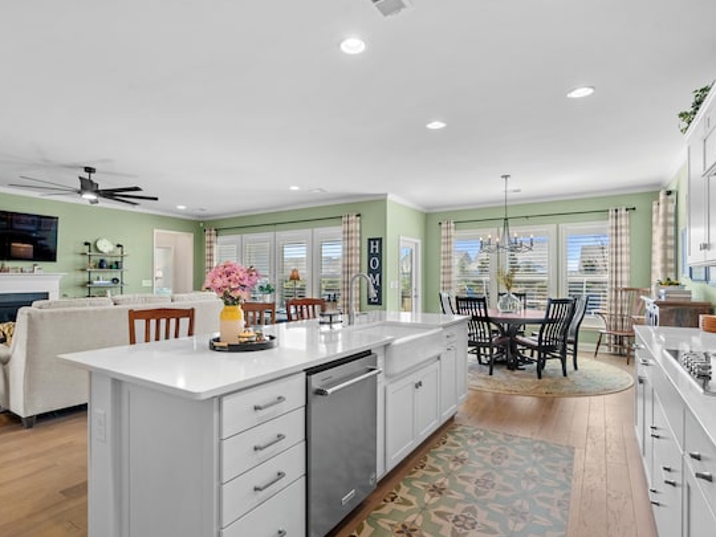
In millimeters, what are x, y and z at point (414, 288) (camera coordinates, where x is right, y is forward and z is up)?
(1088, 8030, -388)

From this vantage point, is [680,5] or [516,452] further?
[516,452]

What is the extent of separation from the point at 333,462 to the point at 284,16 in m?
2.33

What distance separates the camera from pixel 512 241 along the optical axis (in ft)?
21.3

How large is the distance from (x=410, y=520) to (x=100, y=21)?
3.19 metres

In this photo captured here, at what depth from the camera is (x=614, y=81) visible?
3010 millimetres

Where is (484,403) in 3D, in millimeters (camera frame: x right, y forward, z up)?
(1260, 4125, -1350)

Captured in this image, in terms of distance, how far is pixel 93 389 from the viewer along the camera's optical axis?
1.73 meters

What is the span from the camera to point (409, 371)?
2700mm

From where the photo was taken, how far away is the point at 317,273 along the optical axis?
7.99 m

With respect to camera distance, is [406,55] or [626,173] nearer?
[406,55]

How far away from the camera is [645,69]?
2841 millimetres

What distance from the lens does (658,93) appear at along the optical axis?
3201 millimetres

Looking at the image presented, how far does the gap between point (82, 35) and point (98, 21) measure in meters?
0.21

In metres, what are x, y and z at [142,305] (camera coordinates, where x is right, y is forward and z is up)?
(-2.16, 4.10, -0.37)

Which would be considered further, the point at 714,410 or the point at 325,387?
the point at 325,387

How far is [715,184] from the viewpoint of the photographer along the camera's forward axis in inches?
84.5

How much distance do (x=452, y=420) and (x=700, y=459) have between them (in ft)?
8.43

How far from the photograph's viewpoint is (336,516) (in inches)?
77.3

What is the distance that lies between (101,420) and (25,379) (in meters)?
2.34

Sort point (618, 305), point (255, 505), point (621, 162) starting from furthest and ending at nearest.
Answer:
point (618, 305) > point (621, 162) > point (255, 505)

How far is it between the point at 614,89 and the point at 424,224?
5.23 meters

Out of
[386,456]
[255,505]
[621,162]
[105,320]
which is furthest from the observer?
[621,162]
